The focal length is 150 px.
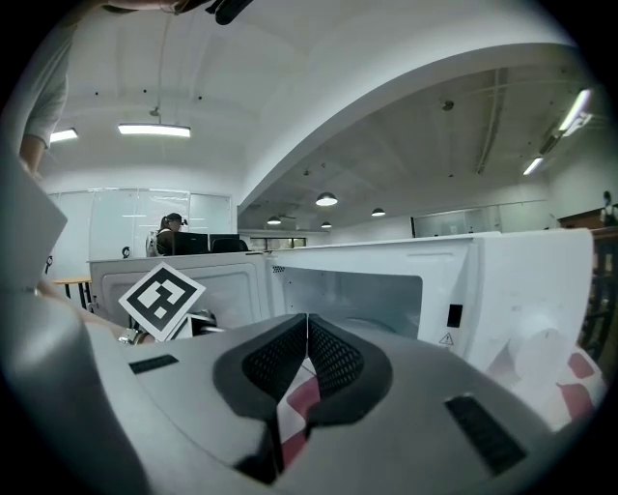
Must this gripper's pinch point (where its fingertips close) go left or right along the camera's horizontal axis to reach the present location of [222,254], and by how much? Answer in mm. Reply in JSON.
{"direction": "left", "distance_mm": 161}

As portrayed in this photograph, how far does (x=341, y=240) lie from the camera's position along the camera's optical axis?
286.57 inches

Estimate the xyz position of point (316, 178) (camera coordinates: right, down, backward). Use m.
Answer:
(0.180, -2.100, -4.262)

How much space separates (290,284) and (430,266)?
0.316 meters

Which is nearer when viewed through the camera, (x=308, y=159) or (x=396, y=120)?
(x=396, y=120)

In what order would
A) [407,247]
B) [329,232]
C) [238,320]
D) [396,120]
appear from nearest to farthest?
[407,247] → [238,320] → [396,120] → [329,232]

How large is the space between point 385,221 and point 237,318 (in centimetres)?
660.7

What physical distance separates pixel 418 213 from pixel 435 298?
6.132 m

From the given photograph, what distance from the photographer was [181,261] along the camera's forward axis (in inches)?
7.96

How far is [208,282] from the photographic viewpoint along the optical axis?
234 millimetres

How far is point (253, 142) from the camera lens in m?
2.606

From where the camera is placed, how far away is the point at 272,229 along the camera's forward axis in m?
6.202

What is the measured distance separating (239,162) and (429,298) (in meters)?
4.117

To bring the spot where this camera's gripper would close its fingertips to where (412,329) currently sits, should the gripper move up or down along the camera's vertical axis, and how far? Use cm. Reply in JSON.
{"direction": "down", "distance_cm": 14.4}

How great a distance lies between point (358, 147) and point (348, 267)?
3893mm

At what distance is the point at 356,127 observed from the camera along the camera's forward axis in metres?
2.396

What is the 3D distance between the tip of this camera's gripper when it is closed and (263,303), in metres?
0.230

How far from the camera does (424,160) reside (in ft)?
10.541

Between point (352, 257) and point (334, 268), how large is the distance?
0.105ft

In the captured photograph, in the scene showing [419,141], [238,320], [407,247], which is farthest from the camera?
[419,141]

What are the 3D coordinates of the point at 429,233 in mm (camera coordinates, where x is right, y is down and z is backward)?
(4726, -511, -4856)

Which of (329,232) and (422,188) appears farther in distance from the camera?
(329,232)

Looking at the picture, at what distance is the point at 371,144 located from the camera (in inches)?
114.06

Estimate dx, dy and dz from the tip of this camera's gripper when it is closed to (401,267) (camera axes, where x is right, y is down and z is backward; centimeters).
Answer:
(9.5, -3.3, -2.2)

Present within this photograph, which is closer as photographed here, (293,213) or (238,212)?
(238,212)

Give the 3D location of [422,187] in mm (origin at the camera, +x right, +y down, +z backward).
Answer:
(4113, -2176, -4367)

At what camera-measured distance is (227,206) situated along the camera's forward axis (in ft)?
10.102
